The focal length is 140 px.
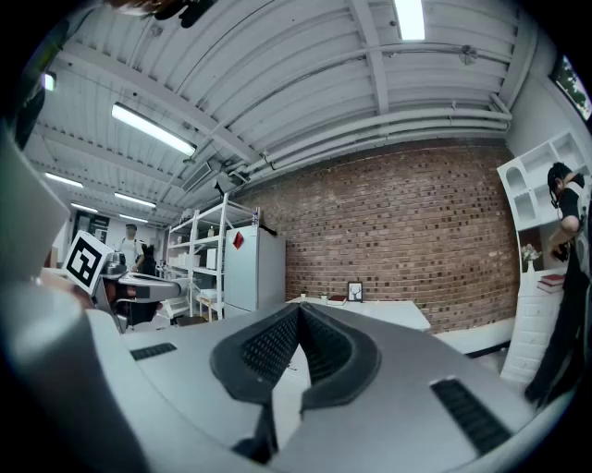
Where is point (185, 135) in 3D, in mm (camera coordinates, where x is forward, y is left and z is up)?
(1444, 1669, 1494)

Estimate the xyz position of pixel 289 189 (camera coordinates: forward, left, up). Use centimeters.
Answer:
(200.4, 15.6, 69.9)

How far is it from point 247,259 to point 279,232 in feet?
2.39

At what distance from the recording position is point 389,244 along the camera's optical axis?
1.29m

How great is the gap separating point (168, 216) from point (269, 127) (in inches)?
176.82

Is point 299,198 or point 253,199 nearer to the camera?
point 299,198

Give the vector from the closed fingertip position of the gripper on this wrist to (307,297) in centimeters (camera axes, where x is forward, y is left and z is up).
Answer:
(146.7, -9.9, -66.1)

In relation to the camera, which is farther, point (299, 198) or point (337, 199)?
point (299, 198)

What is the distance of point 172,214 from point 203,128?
375.7 cm

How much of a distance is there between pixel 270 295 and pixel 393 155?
2.16 meters

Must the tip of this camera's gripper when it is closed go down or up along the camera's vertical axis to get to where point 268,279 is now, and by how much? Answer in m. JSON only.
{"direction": "down", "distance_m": 0.394}

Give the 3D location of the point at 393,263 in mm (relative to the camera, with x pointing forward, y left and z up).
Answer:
(1244, -938, -265)

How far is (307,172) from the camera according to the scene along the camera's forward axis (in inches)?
74.84

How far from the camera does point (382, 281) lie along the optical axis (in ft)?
4.17

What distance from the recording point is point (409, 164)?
4.159ft

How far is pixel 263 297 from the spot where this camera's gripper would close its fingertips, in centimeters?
138.5

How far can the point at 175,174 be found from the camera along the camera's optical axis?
227.5 centimetres

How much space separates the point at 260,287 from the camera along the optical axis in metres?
1.30

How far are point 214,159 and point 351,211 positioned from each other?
2429mm

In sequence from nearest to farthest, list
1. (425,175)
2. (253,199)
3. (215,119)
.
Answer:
(425,175) < (215,119) < (253,199)

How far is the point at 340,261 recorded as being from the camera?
1506 mm

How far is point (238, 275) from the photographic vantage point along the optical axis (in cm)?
136.0

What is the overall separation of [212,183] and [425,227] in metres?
3.00

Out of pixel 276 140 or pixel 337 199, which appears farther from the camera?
pixel 276 140

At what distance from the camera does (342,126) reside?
1237mm

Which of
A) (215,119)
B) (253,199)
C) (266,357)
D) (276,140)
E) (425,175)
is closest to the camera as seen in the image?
(266,357)

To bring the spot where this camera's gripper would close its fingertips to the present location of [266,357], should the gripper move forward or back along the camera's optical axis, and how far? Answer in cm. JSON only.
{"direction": "back", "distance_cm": 4.4}
